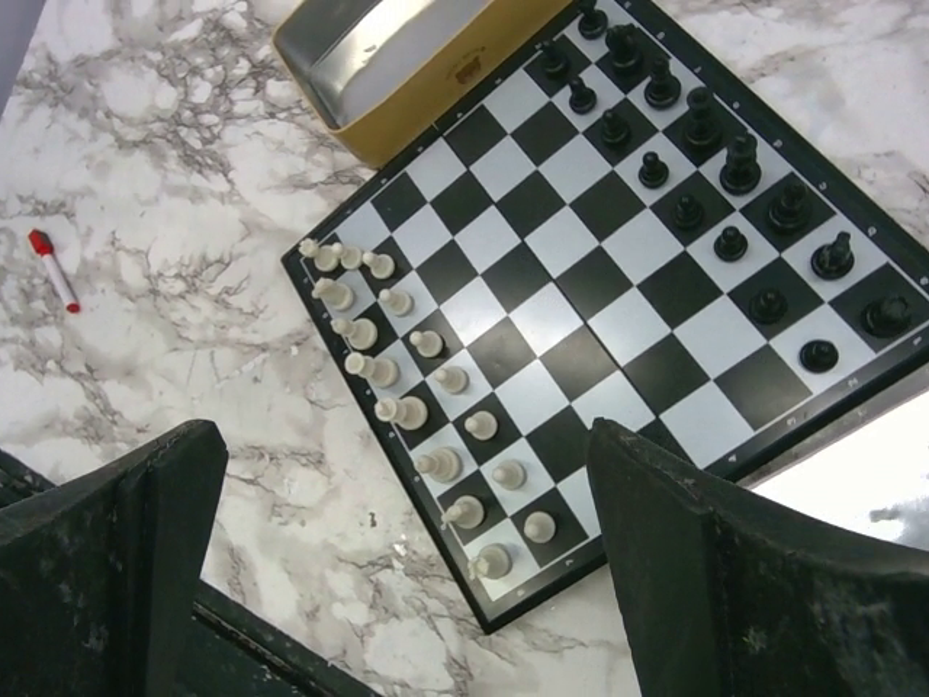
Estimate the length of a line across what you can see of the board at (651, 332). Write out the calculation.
Real size: about 27.9 cm
Endpoints: (489, 74), (741, 475)
Size in the image = sqrt((741 - 489)^2 + (475 - 74)^2) = 474 px
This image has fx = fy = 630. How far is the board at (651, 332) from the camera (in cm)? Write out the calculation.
Distance from the camera = focal length * real size / size in the image = 630 * 27.9 / 474 = 37.1 cm
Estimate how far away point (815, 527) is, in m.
0.082
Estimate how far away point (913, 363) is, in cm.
28.1
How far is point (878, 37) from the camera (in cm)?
32.6
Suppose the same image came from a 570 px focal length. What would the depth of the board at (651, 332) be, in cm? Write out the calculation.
Distance from the camera = focal length * real size / size in the image = 570 * 27.9 / 474 = 33.6 cm
